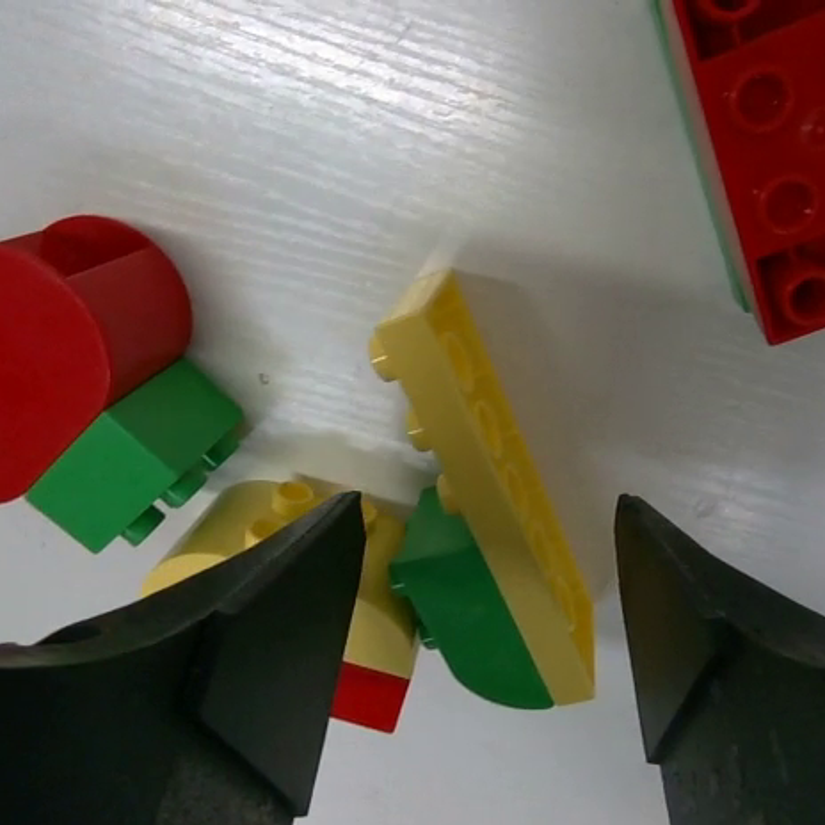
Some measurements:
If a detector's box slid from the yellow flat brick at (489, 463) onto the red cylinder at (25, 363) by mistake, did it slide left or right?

left

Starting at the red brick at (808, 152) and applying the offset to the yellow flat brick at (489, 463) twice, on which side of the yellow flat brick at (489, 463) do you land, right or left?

left

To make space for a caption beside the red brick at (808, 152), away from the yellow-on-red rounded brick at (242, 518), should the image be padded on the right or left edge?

right

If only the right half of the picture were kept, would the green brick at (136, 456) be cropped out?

yes

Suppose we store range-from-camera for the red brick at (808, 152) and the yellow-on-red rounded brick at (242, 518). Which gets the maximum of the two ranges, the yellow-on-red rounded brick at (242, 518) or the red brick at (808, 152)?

the yellow-on-red rounded brick

